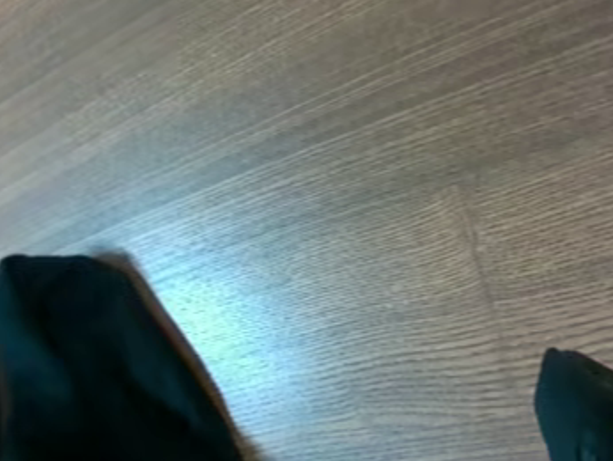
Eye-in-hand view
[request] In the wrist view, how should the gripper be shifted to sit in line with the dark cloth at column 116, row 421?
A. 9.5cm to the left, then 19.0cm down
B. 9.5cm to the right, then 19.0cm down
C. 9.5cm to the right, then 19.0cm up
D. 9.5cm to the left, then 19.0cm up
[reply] A. 9.5cm to the left, then 19.0cm down
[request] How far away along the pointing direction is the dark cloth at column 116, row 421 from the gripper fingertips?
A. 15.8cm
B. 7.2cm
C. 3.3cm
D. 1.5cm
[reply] A. 15.8cm
